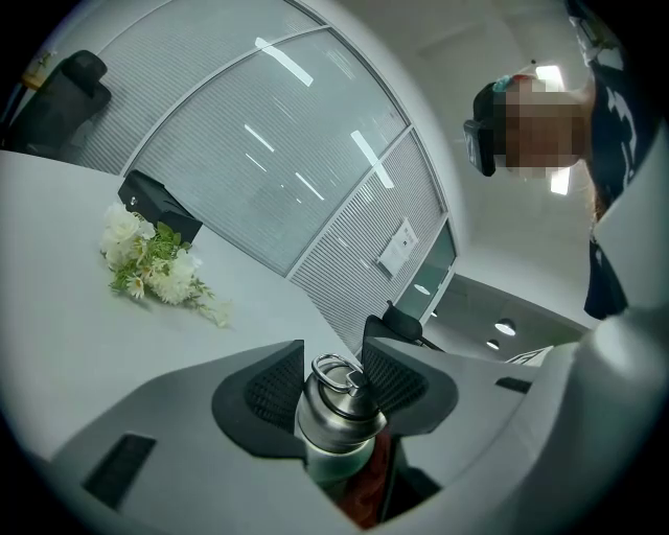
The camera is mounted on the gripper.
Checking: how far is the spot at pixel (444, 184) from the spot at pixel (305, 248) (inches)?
about 67in
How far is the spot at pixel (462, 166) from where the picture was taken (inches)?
about 60in
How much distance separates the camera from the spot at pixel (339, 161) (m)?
about 0.86m
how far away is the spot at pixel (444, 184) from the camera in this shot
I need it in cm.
about 142cm
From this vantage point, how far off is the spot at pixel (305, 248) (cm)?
about 93cm
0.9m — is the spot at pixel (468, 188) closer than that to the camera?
no
